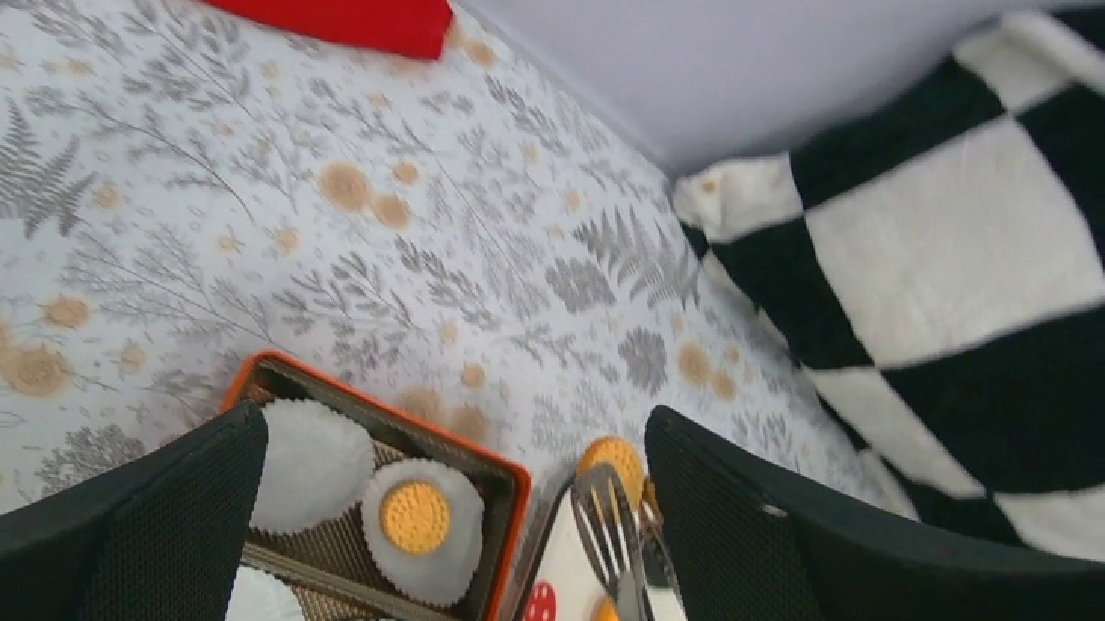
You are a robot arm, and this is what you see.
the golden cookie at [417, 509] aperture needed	4.9 cm
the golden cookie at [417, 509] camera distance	43.5 cm
